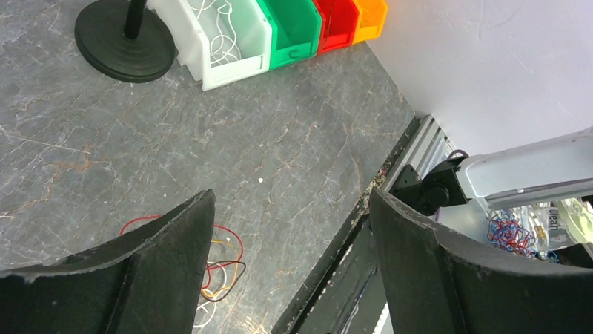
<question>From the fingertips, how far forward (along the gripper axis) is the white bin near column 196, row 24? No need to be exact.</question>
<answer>294 millimeters.</answer>
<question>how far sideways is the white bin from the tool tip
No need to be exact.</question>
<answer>119 millimeters left.</answer>
